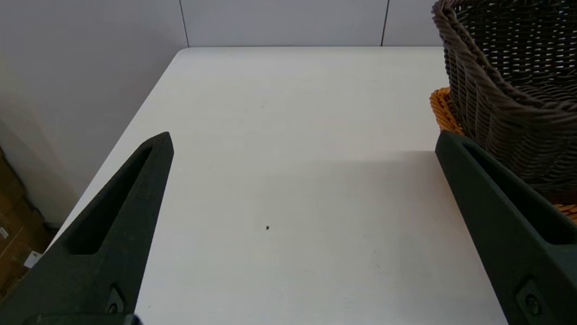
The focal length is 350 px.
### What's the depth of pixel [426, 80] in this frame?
Approx. 0.617 metres.

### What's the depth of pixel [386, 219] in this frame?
Approx. 0.377 metres.

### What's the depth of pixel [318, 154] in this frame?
Approx. 0.458 metres.

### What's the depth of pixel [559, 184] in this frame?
Approx. 0.282 metres.

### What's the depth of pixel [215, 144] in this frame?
Approx. 0.477 metres.

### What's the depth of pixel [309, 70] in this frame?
Approx. 0.644 metres.

